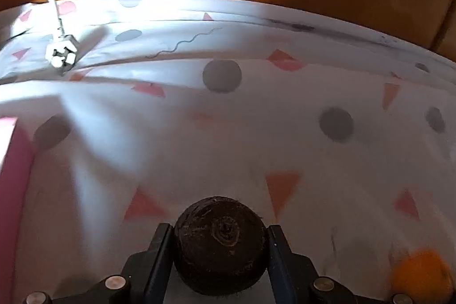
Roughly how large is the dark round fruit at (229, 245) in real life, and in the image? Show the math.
Actual size: about 3.7 cm
Edges: (175, 246), (267, 245)
Size in the image = sqrt((267 - 175)^2 + (246 - 245)^2) = 92 px
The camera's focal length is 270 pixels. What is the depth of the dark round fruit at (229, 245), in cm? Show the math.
Depth = focal length * actual size / size in the image = 270 * 3.7 / 92 = 10.9 cm
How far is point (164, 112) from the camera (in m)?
0.186
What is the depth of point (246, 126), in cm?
19.3
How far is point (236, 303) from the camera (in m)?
0.117
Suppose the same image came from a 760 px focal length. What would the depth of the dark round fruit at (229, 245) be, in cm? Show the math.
Depth = focal length * actual size / size in the image = 760 * 3.7 / 92 = 30.6 cm
